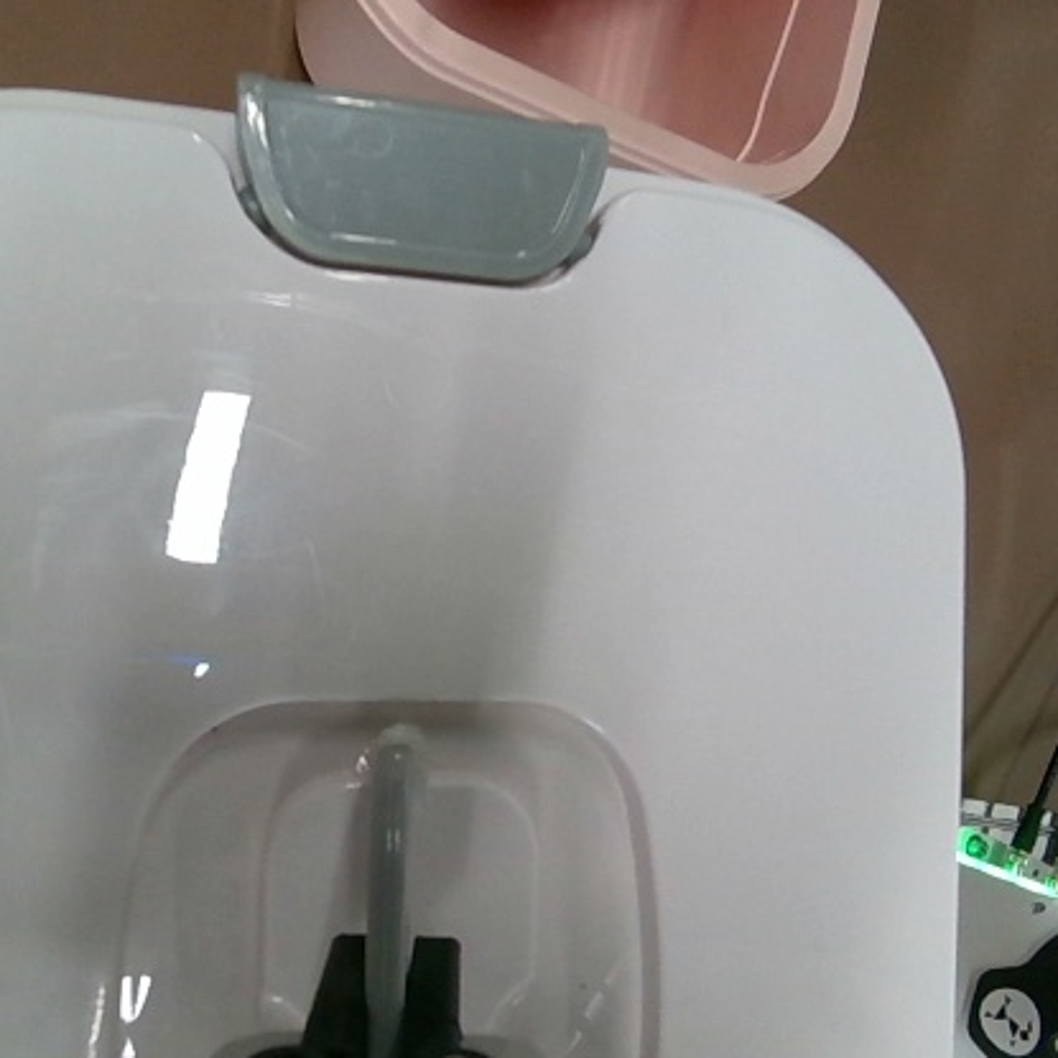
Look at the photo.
Prompt: Actual length of the grey clip, please. (in cm) No need to be exact. Tell me briefly.
Response: It's about 6 centimeters long.

Prompt: Please tell me the depth of the grey clip as seen from the camera. (in cm) No need to be exact. Tell me briefly.
Response: Estimated at 16 centimeters.

